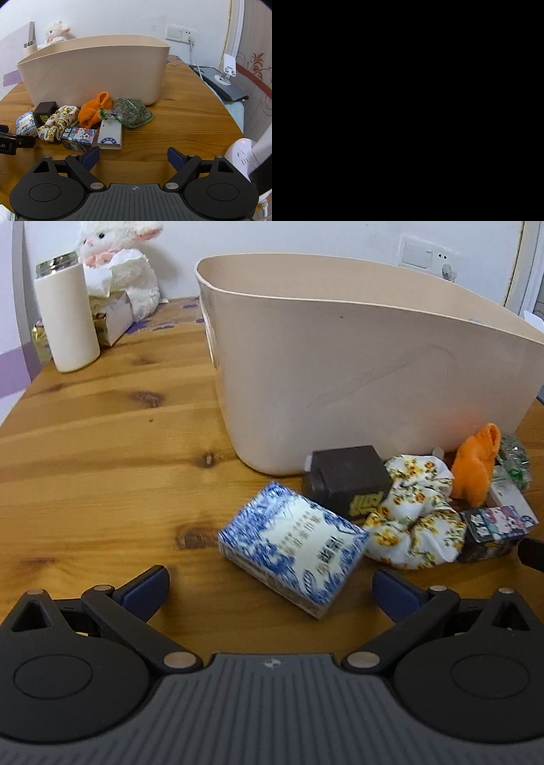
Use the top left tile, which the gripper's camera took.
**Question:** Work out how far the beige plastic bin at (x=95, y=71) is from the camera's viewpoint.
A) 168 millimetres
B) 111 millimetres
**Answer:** A) 168 millimetres

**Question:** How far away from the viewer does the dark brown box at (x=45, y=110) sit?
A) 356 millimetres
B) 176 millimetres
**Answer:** B) 176 millimetres

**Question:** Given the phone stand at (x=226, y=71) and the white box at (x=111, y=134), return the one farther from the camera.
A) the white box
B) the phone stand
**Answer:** B) the phone stand

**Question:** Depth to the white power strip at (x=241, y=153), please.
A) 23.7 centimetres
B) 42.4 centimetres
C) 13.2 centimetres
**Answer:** C) 13.2 centimetres

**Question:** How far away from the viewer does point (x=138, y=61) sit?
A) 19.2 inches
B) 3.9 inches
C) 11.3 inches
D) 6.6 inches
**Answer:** D) 6.6 inches

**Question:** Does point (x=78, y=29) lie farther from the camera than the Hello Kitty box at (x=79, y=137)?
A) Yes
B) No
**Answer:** A) Yes

